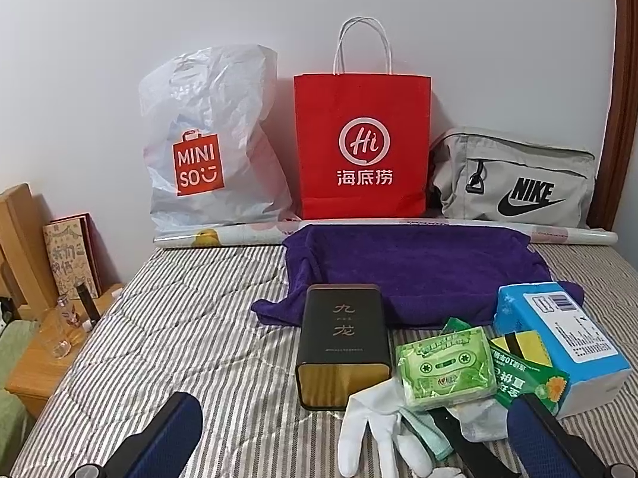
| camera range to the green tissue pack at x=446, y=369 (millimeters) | 274 |
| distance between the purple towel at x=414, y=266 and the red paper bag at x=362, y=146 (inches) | 8.8 |
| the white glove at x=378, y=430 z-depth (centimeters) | 28.2 |
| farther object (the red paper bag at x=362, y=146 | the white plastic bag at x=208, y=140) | red paper bag |
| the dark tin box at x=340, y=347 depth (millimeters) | 302 |
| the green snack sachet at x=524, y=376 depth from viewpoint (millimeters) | 270 |
